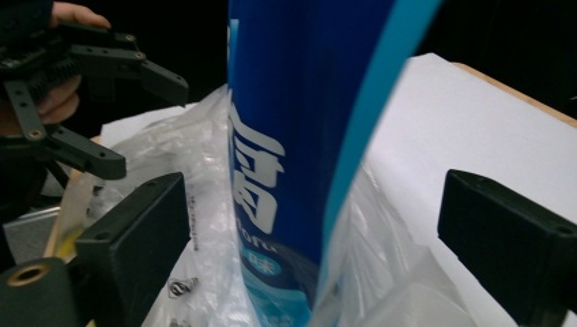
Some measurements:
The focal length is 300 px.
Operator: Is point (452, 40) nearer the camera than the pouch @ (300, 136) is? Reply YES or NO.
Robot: NO
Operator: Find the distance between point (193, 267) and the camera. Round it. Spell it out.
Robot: eight inches
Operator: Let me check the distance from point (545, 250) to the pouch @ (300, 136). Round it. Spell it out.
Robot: two inches
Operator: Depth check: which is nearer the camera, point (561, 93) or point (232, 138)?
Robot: point (232, 138)
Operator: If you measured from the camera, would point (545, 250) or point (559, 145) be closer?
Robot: point (545, 250)
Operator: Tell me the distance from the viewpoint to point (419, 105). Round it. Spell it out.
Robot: fourteen inches
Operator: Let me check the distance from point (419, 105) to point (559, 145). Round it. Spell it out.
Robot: six inches
